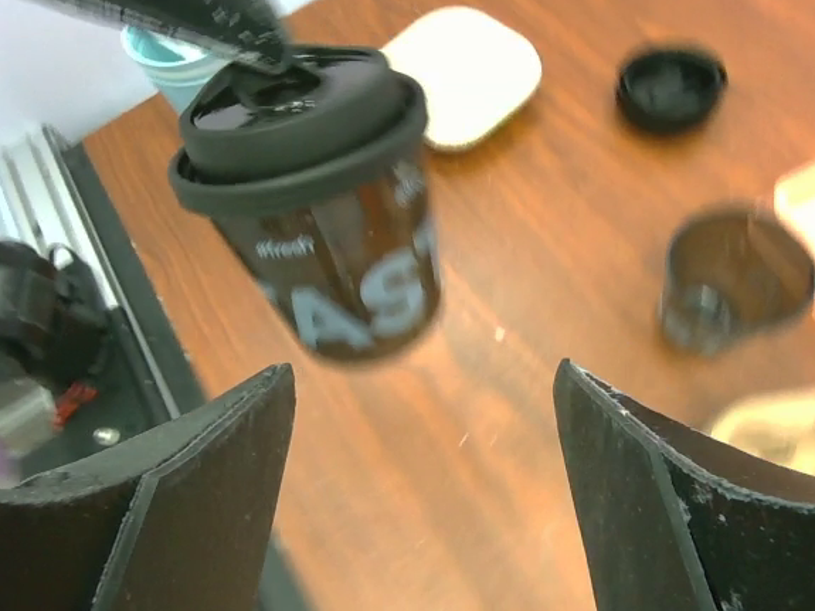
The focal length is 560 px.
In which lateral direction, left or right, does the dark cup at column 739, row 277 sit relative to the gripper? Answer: right
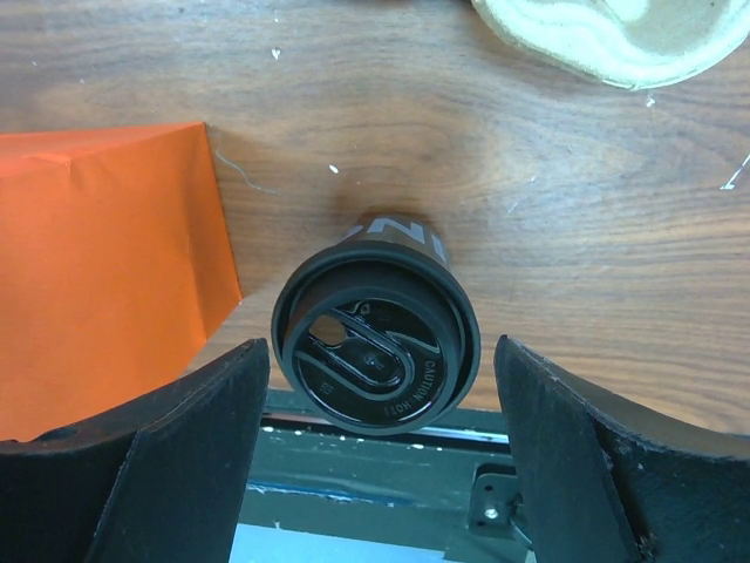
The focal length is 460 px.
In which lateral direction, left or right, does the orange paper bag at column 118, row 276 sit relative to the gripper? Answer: left
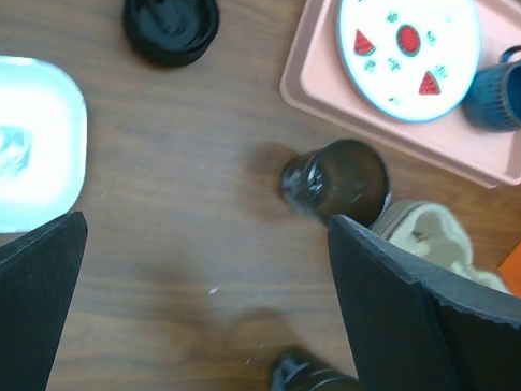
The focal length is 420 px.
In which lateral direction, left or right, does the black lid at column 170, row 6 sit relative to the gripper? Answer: left
